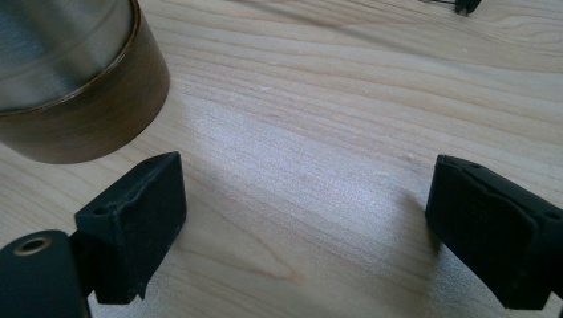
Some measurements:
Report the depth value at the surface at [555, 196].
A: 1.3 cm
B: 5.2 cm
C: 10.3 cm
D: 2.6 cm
C

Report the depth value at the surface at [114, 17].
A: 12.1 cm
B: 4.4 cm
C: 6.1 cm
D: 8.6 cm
D

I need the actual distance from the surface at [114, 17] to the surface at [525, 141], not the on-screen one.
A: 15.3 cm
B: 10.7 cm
A

